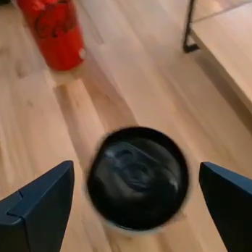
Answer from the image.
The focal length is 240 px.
Query: Planning a pinch grasp: is the dark-topped can @ (137, 177) narrower than the 10 centimetres finger gap? True or false?
Result: true
